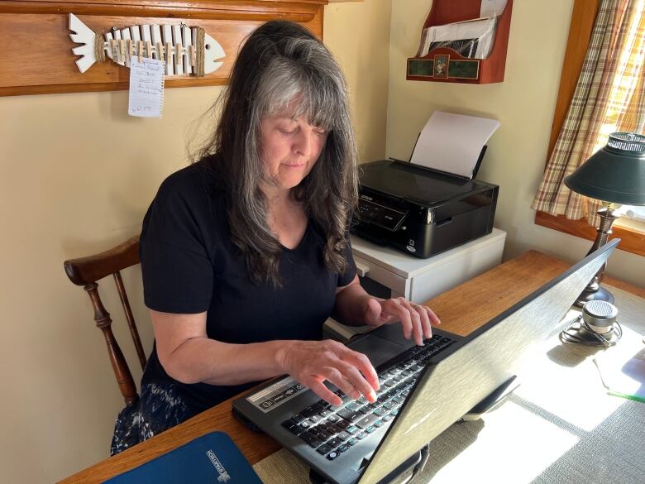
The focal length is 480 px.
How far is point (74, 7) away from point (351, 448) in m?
1.14

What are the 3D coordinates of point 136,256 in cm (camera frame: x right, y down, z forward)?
(-50, 4, 130)

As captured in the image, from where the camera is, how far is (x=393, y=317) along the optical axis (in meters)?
1.03

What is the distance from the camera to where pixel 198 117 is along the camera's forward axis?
1.50m

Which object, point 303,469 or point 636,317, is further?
point 636,317

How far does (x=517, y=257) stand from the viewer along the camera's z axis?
5.27ft

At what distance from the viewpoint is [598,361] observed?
106 cm

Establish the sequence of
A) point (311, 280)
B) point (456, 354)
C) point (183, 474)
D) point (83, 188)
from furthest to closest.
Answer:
1. point (83, 188)
2. point (311, 280)
3. point (183, 474)
4. point (456, 354)

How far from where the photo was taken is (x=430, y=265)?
140 centimetres

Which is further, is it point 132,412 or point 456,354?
point 132,412

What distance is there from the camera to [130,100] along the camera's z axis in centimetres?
131

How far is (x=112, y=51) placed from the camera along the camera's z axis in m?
1.23

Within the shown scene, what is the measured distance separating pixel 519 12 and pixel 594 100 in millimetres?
373

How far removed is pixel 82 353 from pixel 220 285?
756mm

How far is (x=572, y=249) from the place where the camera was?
5.07ft

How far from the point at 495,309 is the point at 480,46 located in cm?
85

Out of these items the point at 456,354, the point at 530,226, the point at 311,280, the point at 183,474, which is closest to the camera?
the point at 456,354

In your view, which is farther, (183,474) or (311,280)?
(311,280)

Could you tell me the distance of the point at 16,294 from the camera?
4.28 ft

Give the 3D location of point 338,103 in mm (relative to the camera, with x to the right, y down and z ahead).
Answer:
(31, -270, 936)

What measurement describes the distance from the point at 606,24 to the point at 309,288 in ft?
3.52

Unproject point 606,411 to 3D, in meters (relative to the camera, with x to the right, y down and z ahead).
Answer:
(0.54, 0.32, 0.92)

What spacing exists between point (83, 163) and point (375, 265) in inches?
34.2
